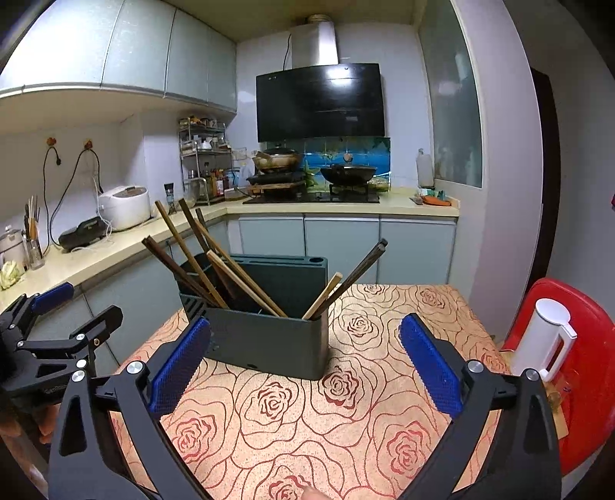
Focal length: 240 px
### What depth does the camera see the spot at pixel (417, 282) at?
(1) 1104mm
(2) 297mm
(3) 573mm
(4) 2129mm
1

### Work out whether the spot at pixel (449, 145) or the spot at pixel (232, 306) is the more distant one.
(1) the spot at pixel (449, 145)
(2) the spot at pixel (232, 306)
1

### Determine whether the spot at pixel (226, 61) is positioned farther from the camera than the spot at pixel (211, 413).
(1) Yes
(2) No
1

### What's the spatial distance between the spot at pixel (263, 202) and the spot at pixel (226, 61)?
(1) 1217mm
(2) 1741mm
(3) 3558mm
(4) 2489mm
1

### Find out if the spot at pixel (429, 150) is farther than 610mm from the camera
(1) No
(2) Yes
2

### Camera distance of the spot at pixel (263, 202)?
(1) 4886mm
(2) 9688mm
(3) 1243mm
(4) 2464mm
3

